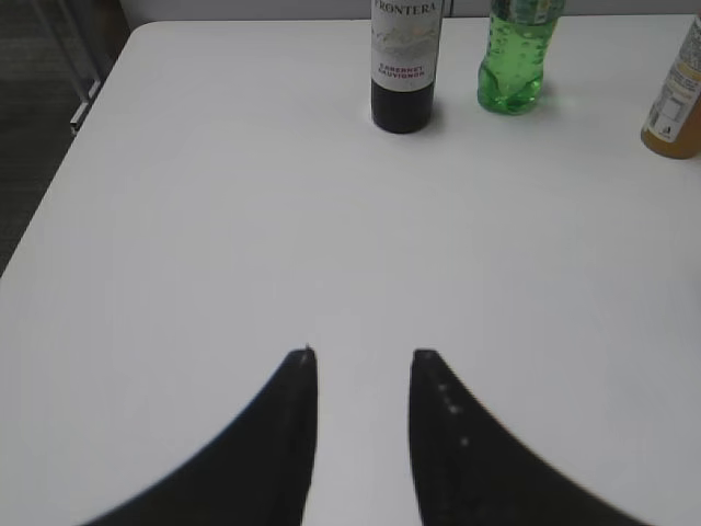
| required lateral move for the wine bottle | right |
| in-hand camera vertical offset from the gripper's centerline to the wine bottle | up by 60 mm |
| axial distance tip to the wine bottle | 429 mm |
